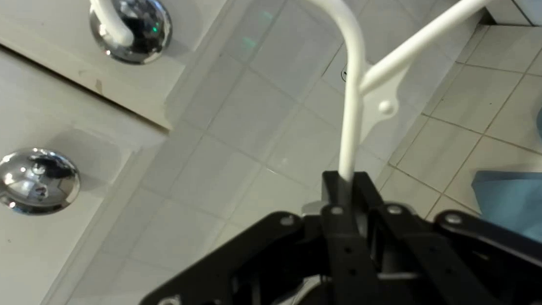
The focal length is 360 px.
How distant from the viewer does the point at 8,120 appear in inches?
6.17

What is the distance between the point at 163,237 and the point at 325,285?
19.14 inches

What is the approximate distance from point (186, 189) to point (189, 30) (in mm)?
379

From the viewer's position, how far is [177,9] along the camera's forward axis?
0.17 m

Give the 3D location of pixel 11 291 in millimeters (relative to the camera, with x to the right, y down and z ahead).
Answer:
(-128, 69, 182)

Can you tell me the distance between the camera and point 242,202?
1.878 ft

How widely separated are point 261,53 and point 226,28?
32.0 centimetres

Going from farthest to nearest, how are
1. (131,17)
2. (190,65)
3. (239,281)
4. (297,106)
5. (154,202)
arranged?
(297,106) > (154,202) > (190,65) > (131,17) > (239,281)

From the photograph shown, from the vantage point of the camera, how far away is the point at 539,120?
0.46 m

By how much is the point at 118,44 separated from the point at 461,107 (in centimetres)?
58.9

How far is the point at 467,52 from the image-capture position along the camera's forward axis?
633 mm

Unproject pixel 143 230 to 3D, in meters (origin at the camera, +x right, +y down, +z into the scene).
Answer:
(-0.183, 0.112, 0.520)

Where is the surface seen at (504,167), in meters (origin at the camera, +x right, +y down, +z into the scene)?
(0.332, 0.022, 0.496)

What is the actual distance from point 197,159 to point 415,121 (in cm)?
40.4

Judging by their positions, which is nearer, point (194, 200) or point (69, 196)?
point (69, 196)

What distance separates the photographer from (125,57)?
152mm

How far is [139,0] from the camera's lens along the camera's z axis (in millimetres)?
151

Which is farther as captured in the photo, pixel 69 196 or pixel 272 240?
pixel 69 196

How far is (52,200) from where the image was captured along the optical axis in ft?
0.53

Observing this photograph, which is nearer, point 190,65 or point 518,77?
point 190,65

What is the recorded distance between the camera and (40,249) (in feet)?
0.59

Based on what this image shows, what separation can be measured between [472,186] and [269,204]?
30.5 cm

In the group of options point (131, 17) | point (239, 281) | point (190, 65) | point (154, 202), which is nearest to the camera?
point (239, 281)
